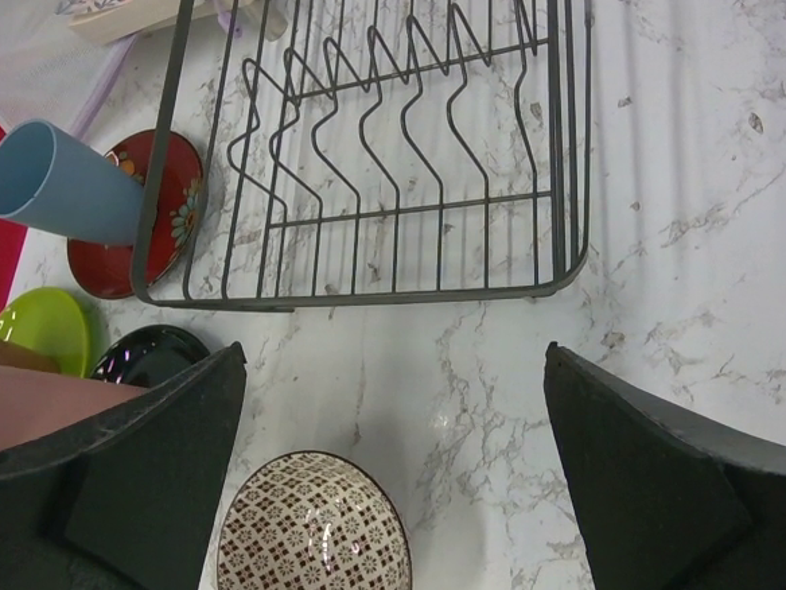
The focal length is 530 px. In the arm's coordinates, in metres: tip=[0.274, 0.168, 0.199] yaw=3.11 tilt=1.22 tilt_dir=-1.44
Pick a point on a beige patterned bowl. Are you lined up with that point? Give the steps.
Beige patterned bowl: at (314, 535)
Where the gripper would land, going straight down: (517, 411)
Offset right in the picture ≈ -0.096 m
Offset up in the picture ≈ -0.063 m
Picture right, in the arm's axes = (cos(yaw), sin(yaw)) = (cos(3.11), sin(3.11)) = (-1.000, 0.032)
Picture up, in the arm's axes = (-sin(yaw), cos(yaw)) = (-0.032, -1.000)
Move = offset right × picture right + offset up × picture up = -0.096 × (-1.000, 0.032) + (-0.063) × (-0.032, -1.000) = (0.098, 0.060) m
New position = tip + move = (0.274, 0.168) + (0.098, 0.060) = (0.372, 0.228) m
Length of the move = √(0.098² + 0.060²) = 0.115 m
Lined up (within 0.02 m)? 0.115 ≥ 0.02, so no
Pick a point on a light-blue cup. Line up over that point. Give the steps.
Light-blue cup: at (47, 183)
Where the gripper would land, going straight down: (517, 411)
Offset right in the picture ≈ -0.288 m
Offset up in the picture ≈ 0.155 m
Picture right, in the arm's axes = (cos(yaw), sin(yaw)) = (cos(3.11), sin(3.11)) = (-1.000, 0.032)
Picture up, in the arm's axes = (-sin(yaw), cos(yaw)) = (-0.032, -1.000)
Move = offset right × picture right + offset up × picture up = -0.288 × (-1.000, 0.032) + 0.155 × (-0.032, -1.000) = (0.283, -0.164) m
New position = tip + move = (0.274, 0.168) + (0.283, -0.164) = (0.557, 0.004) m
Length of the move = √(0.283² + (-0.164)²) = 0.327 m
Lined up before moving (within 0.02 m)? 0.327 ≥ 0.02, so no
